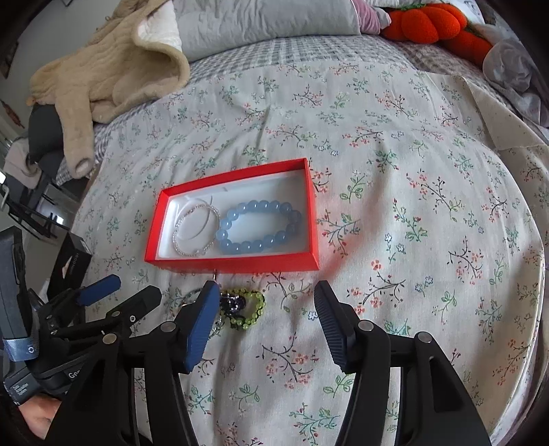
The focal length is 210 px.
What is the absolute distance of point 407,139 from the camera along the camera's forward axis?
0.230 metres

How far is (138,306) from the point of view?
136 mm

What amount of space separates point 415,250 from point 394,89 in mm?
312

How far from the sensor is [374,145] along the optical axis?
0.241 meters

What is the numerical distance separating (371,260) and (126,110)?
78.9 cm

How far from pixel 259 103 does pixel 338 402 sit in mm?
469

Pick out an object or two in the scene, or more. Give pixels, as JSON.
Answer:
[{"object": "green bead bracelet", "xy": [252, 308]}, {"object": "silver beaded bracelet", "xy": [196, 229]}, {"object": "blue bead bracelet", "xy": [259, 227]}, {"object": "orange plush", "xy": [436, 24]}, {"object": "beige blanket", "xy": [113, 69]}]

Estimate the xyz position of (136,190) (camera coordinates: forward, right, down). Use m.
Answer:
(0.334, -0.248, -0.077)

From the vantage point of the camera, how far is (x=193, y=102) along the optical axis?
385 millimetres

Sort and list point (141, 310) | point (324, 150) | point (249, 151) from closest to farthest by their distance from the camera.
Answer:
point (141, 310) → point (324, 150) → point (249, 151)

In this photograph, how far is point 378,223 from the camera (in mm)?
199

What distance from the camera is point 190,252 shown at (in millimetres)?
215

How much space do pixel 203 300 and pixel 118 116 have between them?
810mm

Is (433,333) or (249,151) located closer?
(433,333)

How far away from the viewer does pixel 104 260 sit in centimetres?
29.4

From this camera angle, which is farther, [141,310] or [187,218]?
[187,218]

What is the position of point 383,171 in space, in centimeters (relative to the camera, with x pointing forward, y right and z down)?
(22.1, 13.9, -7.3)

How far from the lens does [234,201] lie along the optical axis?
0.223 m
